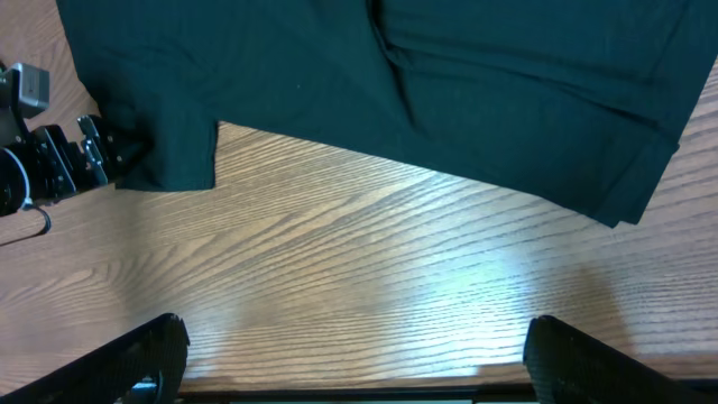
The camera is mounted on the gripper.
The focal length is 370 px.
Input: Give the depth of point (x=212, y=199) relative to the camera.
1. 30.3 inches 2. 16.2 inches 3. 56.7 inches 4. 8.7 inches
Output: 2
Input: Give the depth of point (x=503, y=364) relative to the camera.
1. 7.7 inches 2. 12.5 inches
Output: 2
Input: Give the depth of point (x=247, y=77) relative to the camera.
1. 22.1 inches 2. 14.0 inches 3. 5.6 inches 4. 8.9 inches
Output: 2
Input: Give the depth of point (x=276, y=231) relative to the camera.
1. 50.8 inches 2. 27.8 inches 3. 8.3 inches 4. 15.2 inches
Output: 4
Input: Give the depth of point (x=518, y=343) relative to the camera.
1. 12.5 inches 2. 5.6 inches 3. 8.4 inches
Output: 1
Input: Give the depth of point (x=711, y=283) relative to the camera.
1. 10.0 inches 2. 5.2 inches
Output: 1
